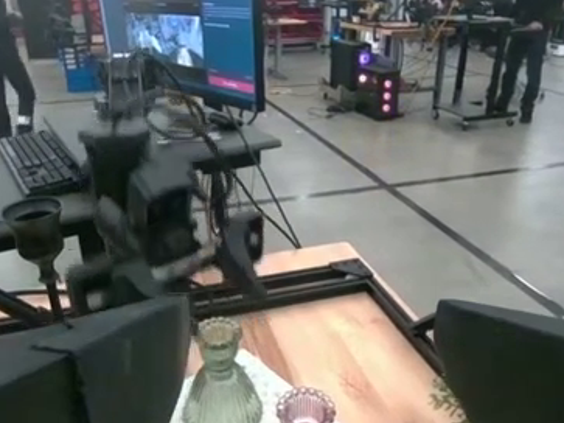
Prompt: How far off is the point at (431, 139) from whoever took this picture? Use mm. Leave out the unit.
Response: 5000

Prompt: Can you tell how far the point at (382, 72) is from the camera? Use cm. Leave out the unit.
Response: 545.5

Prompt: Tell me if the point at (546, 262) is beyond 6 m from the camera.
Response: nope

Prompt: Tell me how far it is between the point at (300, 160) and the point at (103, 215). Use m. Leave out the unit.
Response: 3.994

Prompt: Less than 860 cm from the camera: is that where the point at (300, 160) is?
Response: yep

